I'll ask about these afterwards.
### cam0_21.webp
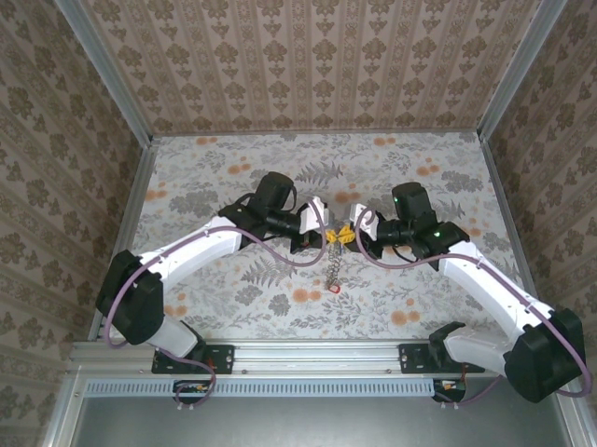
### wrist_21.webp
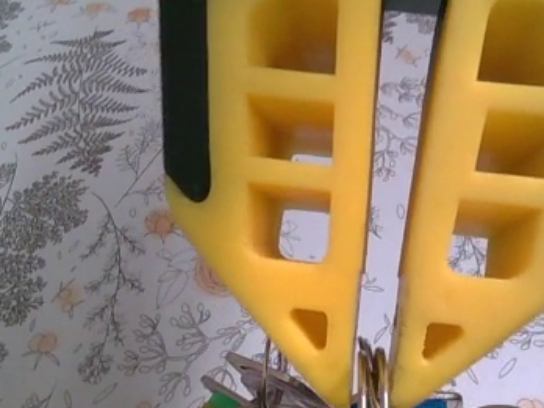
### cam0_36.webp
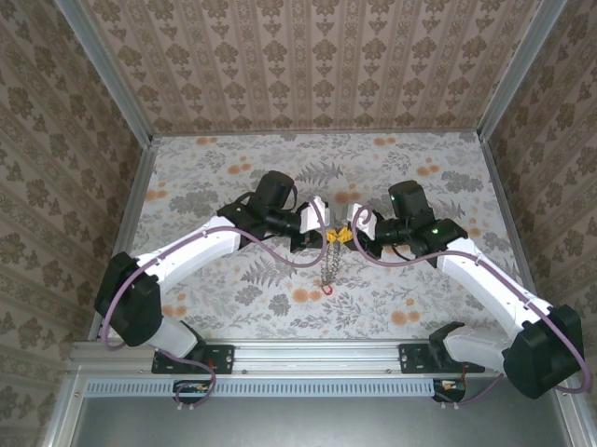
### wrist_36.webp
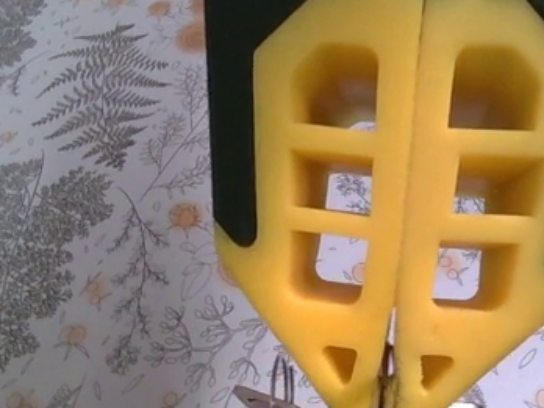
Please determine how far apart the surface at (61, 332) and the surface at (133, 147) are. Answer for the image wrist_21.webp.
137 mm.
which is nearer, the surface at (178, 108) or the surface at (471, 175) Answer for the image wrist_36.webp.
The surface at (471, 175).
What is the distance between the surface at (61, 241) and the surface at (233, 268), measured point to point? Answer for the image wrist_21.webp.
324 mm.
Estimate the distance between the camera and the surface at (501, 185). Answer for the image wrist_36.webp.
87 mm.
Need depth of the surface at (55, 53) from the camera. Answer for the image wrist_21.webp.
506 mm.
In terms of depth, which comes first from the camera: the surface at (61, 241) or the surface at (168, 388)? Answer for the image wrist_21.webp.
The surface at (168, 388).
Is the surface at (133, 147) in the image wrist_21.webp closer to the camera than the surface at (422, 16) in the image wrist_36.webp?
No.
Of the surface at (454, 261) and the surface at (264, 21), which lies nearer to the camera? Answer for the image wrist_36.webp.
The surface at (264, 21).
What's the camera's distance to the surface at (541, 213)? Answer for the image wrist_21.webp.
74 mm.
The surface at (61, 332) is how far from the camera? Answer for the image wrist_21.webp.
342 mm.
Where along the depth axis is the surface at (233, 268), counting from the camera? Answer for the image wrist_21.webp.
82 mm.
